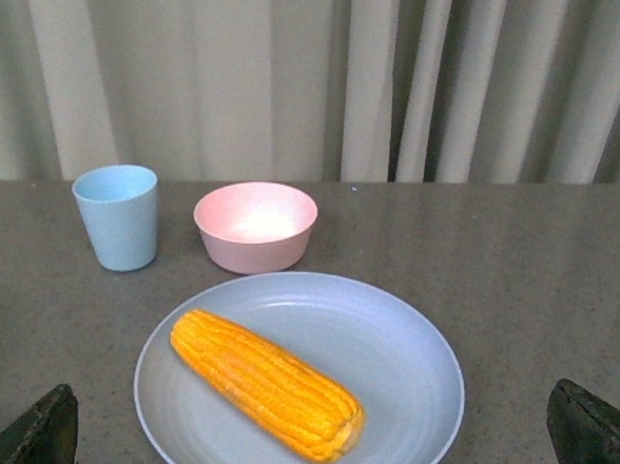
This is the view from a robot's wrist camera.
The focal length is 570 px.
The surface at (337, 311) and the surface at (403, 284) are 0.092 metres apart.
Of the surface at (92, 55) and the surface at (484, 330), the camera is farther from the surface at (92, 55).
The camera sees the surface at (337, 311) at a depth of 0.484 metres.
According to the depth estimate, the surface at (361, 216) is 0.666 metres from the camera.
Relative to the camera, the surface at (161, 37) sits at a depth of 0.657 metres.
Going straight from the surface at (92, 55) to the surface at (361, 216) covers 0.357 metres.
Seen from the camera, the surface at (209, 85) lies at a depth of 0.664 metres.
